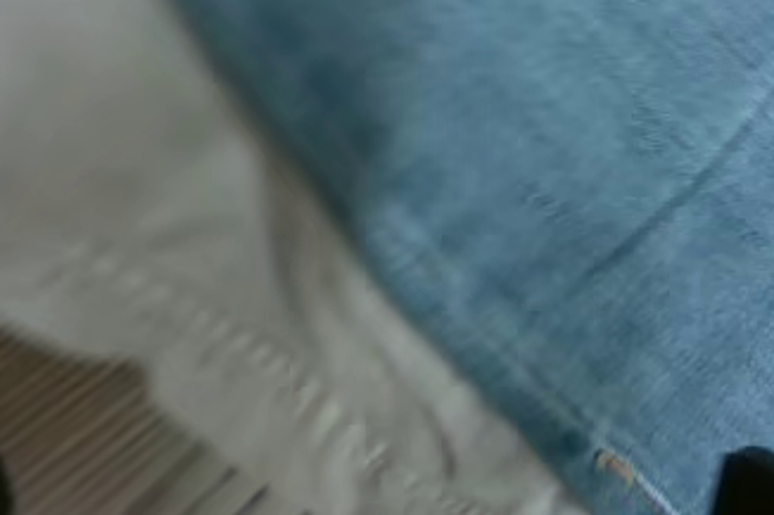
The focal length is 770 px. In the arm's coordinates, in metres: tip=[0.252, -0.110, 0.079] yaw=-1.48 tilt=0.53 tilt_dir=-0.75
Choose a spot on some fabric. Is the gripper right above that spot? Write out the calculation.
Fabric: pixel (658, 36)
Going straight down, the gripper lands at: (206, 328)
Offset right in the picture ≈ 0.079 m
Offset up in the picture ≈ 0.063 m
Picture right, in the arm's axes = (cos(yaw), sin(yaw)) = (cos(-1.48), sin(-1.48)) = (0.091, -0.996)
Picture up, in the arm's axes = (-sin(yaw), cos(yaw)) = (0.996, 0.091)
Move = offset right × picture right + offset up × picture up = 0.079 × (0.091, -0.996) + 0.063 × (0.996, 0.091) = (0.070, -0.073) m
Goal = tip + move = (0.252, -0.110) + (0.070, -0.073) = (0.322, -0.183) m
Distance to move = √(0.070² + (-0.073)²) = 0.101 m
Lined up (within 0.02 m)? 0.101 ≥ 0.02, so no
